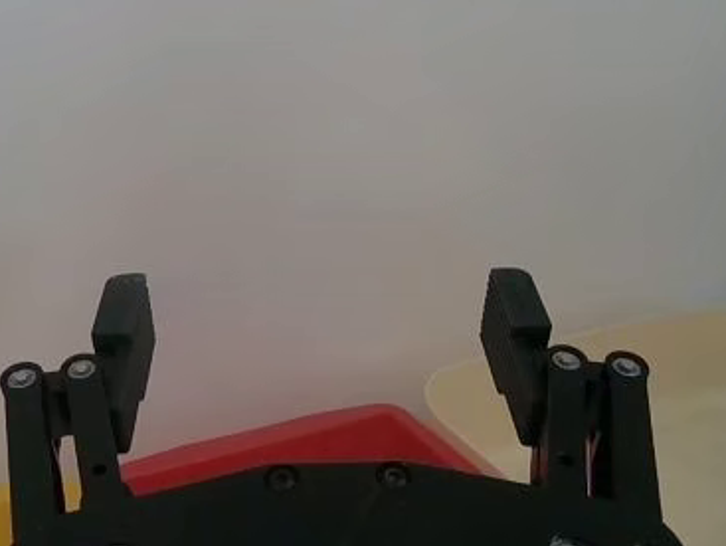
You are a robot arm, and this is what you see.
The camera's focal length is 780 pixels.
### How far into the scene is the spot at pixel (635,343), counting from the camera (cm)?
65.1 centimetres

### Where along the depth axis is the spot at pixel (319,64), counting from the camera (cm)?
41.5 centimetres

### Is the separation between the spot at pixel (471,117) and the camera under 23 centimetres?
no

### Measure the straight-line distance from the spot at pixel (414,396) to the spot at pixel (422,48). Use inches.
9.4 inches

